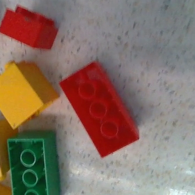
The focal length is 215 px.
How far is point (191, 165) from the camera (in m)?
0.165
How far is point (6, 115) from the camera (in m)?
0.159
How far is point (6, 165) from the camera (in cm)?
17.4
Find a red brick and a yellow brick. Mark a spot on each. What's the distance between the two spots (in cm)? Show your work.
Red brick: pixel (98, 108), depth ≈ 15.7 cm
Yellow brick: pixel (21, 92), depth ≈ 15.7 cm
Offset across the image ≈ 5.8 cm
Depth offset = 15.7 − 15.7 = 0.0 cm
Distance = √(offset across the image² + depth offset²) = √(5.8² + 0.0²) = 5.8 cm
